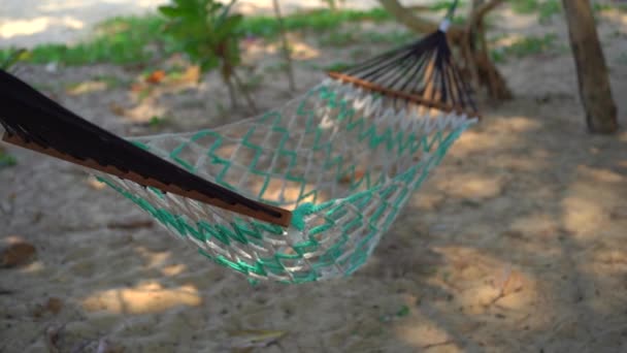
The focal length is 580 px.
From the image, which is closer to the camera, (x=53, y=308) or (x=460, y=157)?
(x=53, y=308)

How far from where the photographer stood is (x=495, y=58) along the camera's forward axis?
3797 mm

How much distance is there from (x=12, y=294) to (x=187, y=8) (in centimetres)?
169

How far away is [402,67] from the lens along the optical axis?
2271 millimetres

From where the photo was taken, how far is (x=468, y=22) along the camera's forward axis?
294cm

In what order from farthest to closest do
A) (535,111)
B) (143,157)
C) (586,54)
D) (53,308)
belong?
1. (535,111)
2. (586,54)
3. (53,308)
4. (143,157)

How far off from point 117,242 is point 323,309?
85 centimetres

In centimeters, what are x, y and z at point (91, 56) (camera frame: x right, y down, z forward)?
(-171, -92, 444)

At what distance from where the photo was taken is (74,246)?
2.04 meters

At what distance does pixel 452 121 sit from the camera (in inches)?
80.9

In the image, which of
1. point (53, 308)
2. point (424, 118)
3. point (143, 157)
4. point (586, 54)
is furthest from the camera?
point (586, 54)

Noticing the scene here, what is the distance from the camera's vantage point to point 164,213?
4.35 ft

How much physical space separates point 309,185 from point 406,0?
429 centimetres

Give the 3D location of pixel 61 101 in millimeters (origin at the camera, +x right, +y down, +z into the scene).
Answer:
(-1563, -463, 3582)

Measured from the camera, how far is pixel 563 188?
7.25 feet

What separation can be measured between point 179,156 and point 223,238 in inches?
63.7

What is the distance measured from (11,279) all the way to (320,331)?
985 mm

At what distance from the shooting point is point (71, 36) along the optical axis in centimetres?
536

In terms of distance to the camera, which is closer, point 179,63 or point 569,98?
point 569,98

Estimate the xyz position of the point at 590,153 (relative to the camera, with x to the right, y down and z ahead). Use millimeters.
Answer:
(1183, -99, 2469)

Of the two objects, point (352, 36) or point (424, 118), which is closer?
point (424, 118)

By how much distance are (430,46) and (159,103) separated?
185 cm

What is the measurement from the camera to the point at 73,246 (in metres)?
2.04
